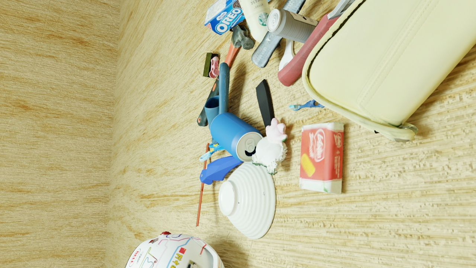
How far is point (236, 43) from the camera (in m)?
0.936
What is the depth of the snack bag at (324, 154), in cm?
56.7
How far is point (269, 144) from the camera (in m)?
0.667
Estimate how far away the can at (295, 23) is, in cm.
59.5
